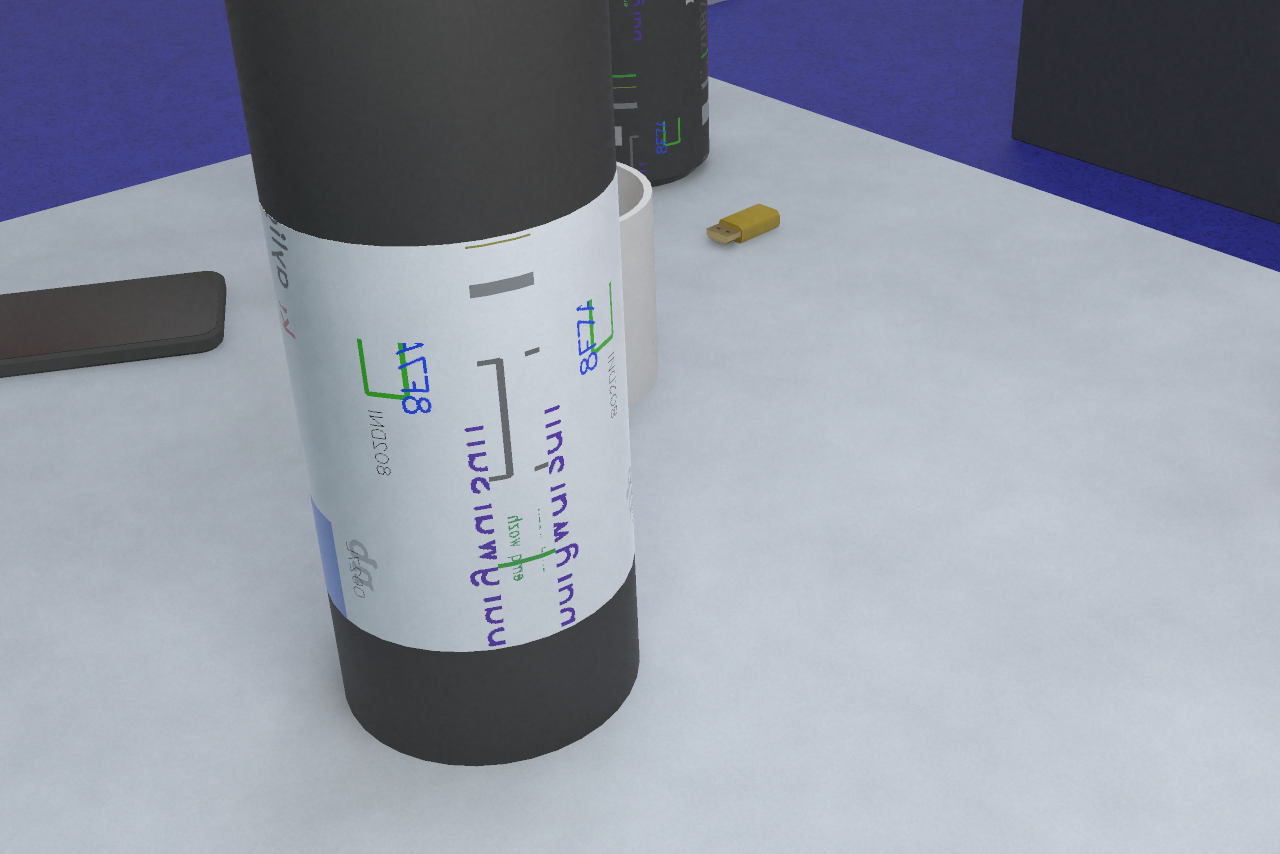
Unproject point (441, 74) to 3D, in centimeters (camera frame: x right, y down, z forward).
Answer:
(-4.2, -7.4, 32.3)

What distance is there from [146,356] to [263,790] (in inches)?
10.71

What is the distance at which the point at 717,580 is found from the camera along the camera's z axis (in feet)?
1.608

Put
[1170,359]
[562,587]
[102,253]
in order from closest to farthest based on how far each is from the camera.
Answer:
[562,587] < [1170,359] < [102,253]

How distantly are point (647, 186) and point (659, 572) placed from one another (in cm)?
15.9

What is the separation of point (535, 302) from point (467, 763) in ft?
0.455

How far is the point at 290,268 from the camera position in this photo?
36.1 cm

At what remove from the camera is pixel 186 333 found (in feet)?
2.091

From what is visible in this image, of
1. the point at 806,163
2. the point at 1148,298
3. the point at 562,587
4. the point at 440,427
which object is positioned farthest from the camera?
the point at 806,163

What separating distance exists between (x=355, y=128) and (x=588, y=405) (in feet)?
0.305

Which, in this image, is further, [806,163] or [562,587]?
[806,163]

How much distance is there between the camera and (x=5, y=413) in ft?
1.973

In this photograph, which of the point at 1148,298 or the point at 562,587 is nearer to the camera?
the point at 562,587

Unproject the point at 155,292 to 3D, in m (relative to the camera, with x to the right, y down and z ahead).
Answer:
(-0.212, -0.059, 0.673)

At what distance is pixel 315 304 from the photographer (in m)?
0.359

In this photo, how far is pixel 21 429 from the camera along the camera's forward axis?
0.590m

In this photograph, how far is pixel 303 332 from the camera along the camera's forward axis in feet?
1.209

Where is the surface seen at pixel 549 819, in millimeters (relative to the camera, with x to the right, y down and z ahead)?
(-24, 103, 403)

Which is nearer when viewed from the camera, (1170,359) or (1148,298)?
(1170,359)

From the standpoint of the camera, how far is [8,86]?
3146 mm

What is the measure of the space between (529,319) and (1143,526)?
250mm

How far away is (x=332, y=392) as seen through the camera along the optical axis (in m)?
0.371

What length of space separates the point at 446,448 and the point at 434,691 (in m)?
0.077
